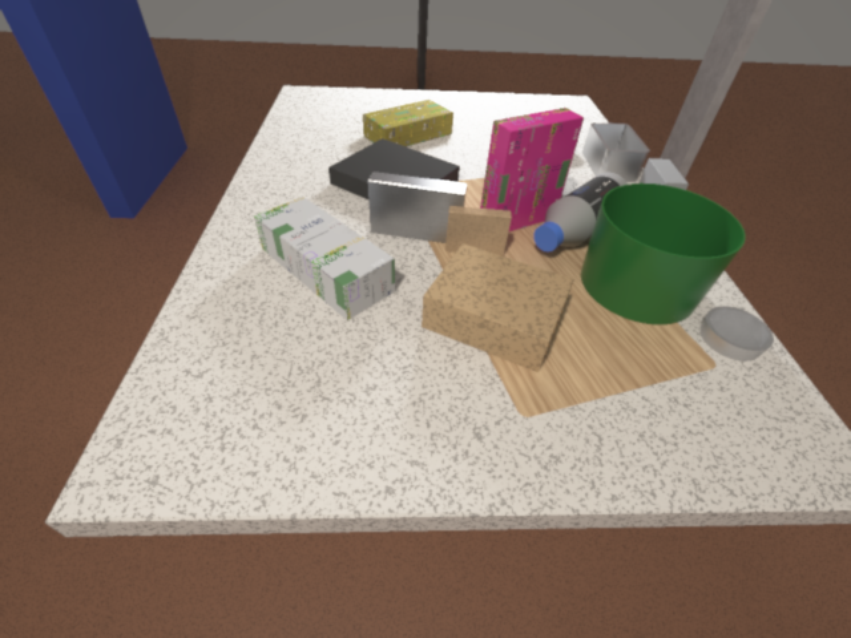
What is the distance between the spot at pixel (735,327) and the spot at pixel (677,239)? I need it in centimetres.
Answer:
roughly 11.2 centimetres
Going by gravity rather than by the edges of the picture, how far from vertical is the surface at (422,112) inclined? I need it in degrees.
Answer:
roughly 89 degrees
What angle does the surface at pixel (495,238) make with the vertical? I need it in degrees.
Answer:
roughly 0 degrees
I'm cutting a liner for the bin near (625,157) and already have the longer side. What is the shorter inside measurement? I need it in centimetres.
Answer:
roughly 5.2 centimetres
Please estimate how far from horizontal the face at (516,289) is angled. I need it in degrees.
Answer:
roughly 0 degrees
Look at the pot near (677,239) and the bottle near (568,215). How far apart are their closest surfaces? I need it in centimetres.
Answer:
roughly 0.9 centimetres
